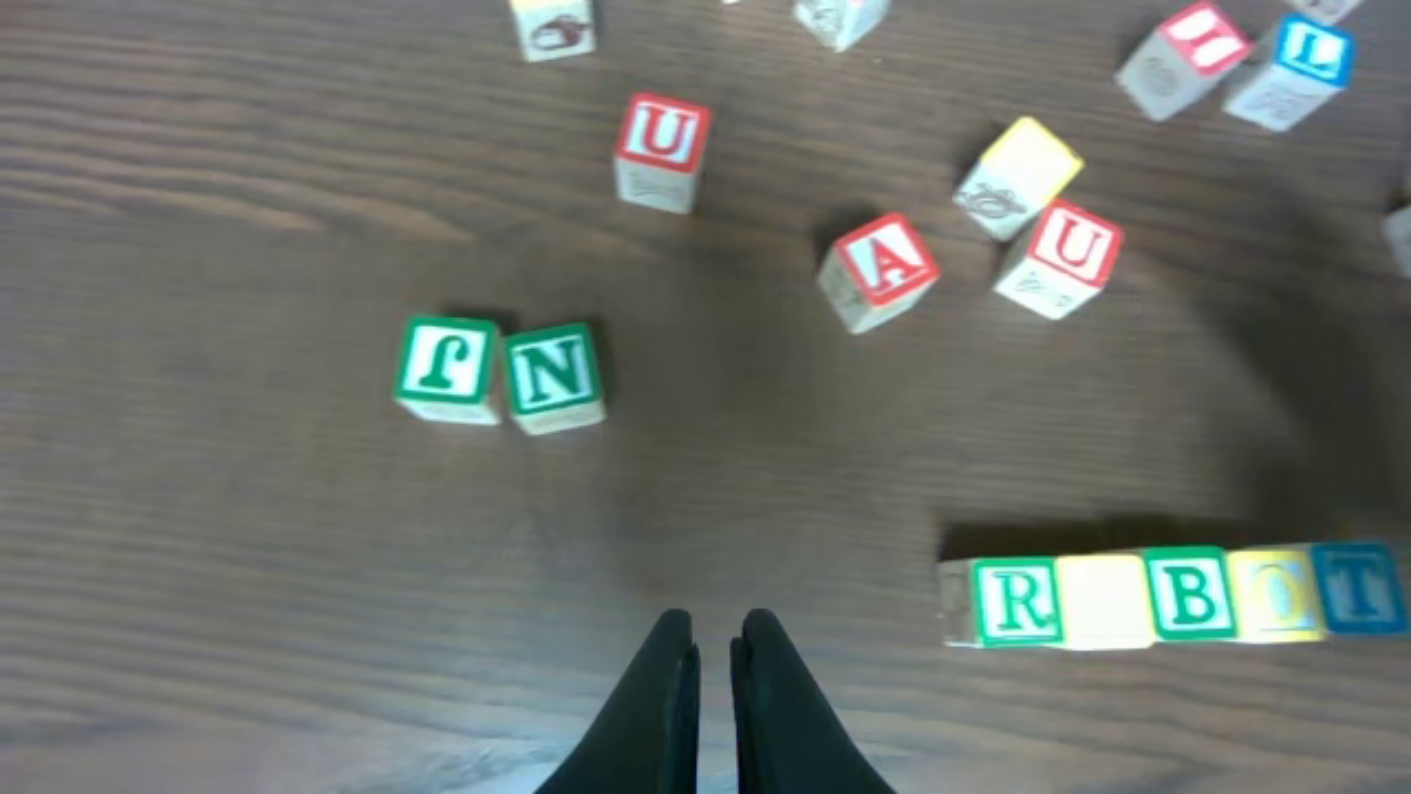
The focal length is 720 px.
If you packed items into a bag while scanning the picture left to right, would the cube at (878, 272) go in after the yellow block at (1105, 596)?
no
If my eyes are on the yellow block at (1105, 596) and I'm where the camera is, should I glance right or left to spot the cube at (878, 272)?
left
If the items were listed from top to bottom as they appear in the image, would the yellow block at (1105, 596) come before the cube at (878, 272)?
no
